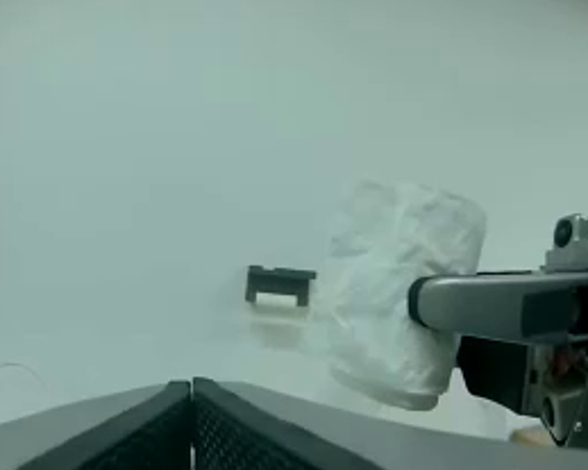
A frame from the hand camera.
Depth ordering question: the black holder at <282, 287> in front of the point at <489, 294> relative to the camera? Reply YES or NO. NO
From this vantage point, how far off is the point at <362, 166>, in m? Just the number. 1.042
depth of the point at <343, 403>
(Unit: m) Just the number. 0.952
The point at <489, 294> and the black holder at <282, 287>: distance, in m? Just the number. 0.801
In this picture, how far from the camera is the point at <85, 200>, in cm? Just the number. 88.1
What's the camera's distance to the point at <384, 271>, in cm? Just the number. 18.7
